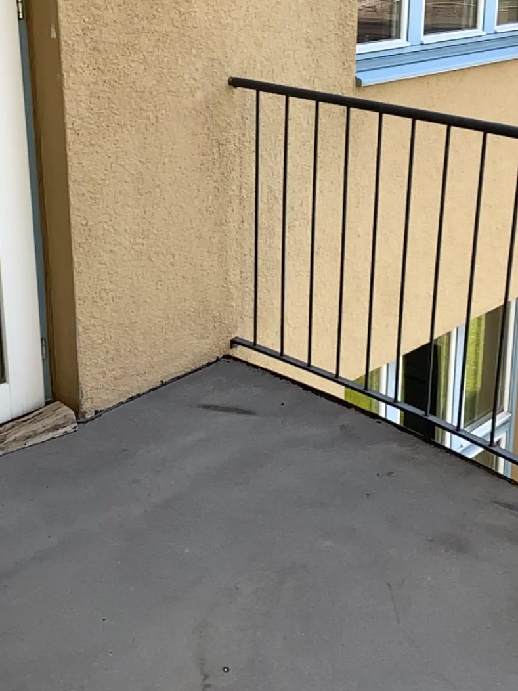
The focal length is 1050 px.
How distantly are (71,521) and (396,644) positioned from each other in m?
0.96

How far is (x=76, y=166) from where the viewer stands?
3149mm

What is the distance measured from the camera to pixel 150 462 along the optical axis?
3.18 metres

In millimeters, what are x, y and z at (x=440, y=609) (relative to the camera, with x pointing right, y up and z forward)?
(429, -620, 2539)

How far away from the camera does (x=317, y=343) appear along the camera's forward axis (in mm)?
4278

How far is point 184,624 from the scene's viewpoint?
8.18 feet

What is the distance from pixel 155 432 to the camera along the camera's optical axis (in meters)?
3.35

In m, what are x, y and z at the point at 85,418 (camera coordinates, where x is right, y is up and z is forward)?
(-0.56, -0.23, 3.45)

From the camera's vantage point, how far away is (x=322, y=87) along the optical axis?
12.6ft

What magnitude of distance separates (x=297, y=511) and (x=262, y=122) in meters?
1.45

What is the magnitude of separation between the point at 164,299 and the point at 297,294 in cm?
71

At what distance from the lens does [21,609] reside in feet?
8.36

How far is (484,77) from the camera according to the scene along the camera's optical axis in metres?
4.82

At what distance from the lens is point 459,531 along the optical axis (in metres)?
2.83

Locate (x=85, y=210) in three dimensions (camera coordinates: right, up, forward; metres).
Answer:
(-0.53, 0.41, 3.21)
